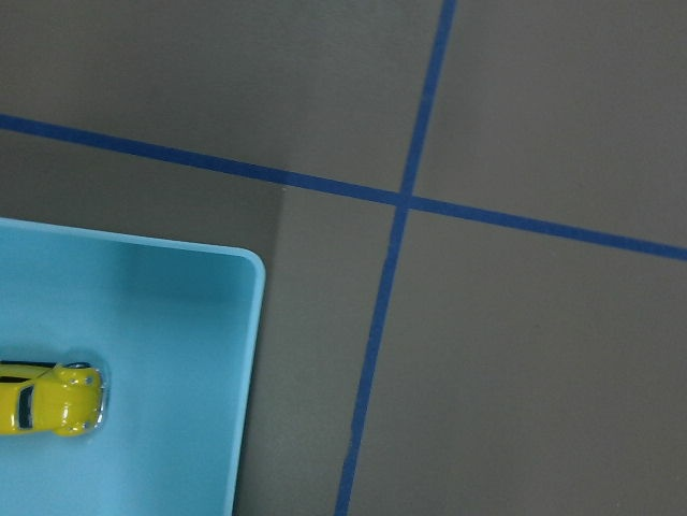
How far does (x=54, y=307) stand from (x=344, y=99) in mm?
257

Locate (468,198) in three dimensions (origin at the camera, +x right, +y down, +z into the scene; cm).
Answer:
(9.6, -4.5, 38.3)

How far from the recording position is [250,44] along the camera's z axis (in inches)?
14.17

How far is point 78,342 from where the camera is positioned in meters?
0.355

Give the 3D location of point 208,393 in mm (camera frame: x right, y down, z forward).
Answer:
(-100, 102, 367)

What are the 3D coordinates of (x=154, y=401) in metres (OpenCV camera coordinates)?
(-0.140, 0.107, 0.365)

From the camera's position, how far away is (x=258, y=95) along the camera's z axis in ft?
1.191

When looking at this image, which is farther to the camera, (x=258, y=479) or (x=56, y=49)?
(x=258, y=479)

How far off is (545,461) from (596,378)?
0.080 metres

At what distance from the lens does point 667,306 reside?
405 millimetres

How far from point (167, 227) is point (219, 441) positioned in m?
0.164

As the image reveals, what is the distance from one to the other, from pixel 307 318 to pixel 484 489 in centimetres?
20.4

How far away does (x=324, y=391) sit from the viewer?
1.267ft

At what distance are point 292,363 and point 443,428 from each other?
0.133 meters

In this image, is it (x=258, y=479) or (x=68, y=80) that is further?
(x=258, y=479)

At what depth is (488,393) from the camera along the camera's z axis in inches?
15.69

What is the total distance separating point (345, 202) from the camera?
37.5 centimetres

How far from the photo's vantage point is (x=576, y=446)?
0.409m

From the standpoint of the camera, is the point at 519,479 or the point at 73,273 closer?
the point at 73,273

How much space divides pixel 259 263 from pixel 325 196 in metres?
0.071

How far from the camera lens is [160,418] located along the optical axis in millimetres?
366
